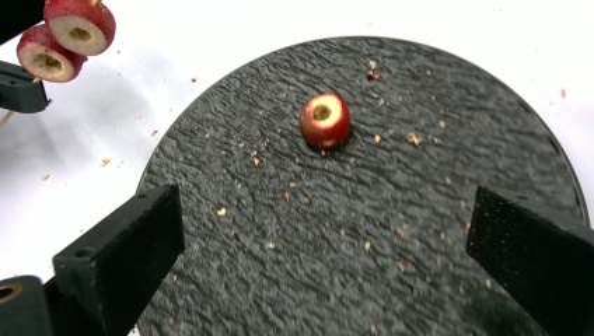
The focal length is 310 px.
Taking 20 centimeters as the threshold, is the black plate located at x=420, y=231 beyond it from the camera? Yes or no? No
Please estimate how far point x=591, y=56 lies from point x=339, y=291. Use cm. 19.5 centimeters
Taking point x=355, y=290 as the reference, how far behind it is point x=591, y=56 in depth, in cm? 4.1 centimeters
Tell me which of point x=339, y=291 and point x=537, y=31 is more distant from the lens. Point x=537, y=31
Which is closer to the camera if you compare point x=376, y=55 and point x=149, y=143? Point x=376, y=55
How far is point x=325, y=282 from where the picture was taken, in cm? 13.8 centimeters
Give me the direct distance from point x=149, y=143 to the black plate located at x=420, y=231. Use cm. 18.9 centimeters
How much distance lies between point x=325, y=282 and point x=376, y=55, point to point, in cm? 13.5 centimeters
